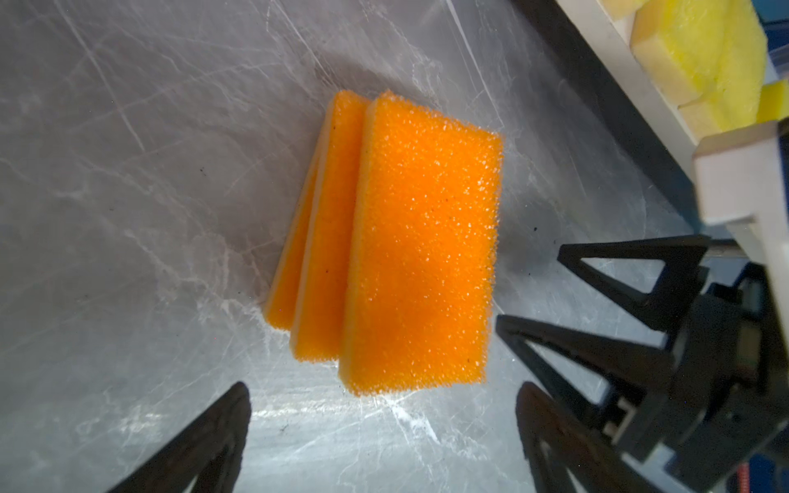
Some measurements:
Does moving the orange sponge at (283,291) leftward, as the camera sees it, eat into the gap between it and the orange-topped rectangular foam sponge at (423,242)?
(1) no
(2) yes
1
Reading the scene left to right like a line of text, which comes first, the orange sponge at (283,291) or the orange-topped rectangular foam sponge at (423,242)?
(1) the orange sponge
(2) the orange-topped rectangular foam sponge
1
